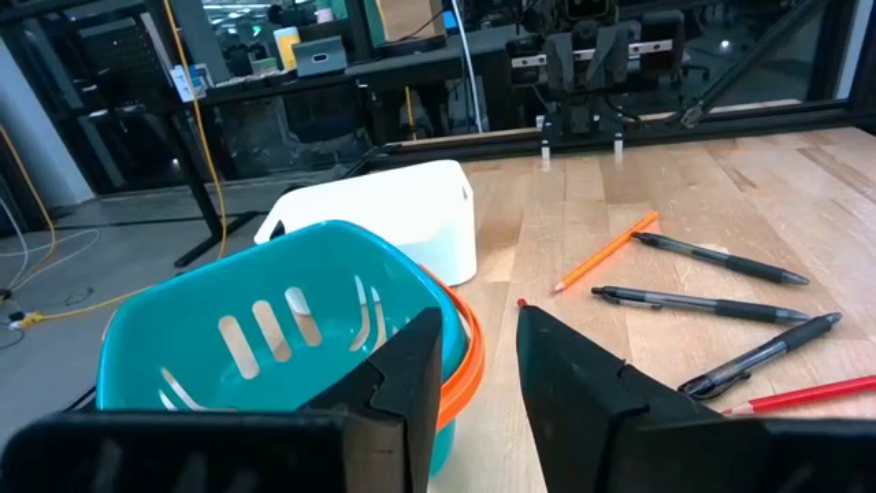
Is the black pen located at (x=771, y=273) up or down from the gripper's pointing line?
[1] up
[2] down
2

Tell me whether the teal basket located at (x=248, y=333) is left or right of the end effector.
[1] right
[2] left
2

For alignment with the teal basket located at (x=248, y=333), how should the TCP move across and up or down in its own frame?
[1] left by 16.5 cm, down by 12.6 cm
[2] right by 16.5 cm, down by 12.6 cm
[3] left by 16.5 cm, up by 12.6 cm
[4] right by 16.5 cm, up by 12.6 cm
1

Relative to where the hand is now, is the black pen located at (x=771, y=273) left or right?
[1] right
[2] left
1

